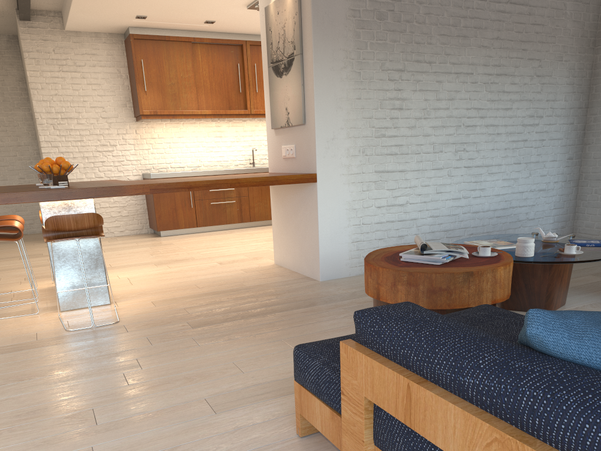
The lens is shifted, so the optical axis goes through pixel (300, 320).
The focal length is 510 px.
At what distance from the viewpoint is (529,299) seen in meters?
3.40

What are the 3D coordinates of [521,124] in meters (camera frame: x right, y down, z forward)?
(2.21, -1.96, 5.11)

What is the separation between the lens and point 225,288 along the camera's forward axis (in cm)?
444

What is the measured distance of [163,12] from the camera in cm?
627

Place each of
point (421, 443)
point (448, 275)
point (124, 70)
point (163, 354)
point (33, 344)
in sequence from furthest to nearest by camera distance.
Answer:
point (124, 70) > point (33, 344) > point (163, 354) > point (448, 275) > point (421, 443)

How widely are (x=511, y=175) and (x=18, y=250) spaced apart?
6288mm

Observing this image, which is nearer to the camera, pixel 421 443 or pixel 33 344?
pixel 421 443

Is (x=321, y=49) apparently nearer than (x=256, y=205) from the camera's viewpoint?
Yes

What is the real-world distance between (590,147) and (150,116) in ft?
18.5

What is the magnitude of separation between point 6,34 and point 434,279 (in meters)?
8.47

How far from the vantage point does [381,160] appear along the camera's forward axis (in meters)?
4.49

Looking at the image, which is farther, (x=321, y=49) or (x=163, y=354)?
(x=321, y=49)

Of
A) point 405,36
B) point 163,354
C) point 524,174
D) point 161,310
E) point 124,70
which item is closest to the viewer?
point 163,354

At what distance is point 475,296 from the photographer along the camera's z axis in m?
2.74

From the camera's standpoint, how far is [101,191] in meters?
3.54

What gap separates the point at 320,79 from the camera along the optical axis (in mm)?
4043

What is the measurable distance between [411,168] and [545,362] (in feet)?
12.9

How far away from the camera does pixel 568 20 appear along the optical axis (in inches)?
198

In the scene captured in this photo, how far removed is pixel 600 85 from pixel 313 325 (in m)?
4.38

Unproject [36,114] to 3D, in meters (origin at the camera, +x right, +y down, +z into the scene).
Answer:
(-3.62, -2.82, 7.01)

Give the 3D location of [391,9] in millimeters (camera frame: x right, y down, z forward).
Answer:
(738, -2532, 4165)

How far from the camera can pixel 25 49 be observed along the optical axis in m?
6.77

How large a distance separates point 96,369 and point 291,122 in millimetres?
2770
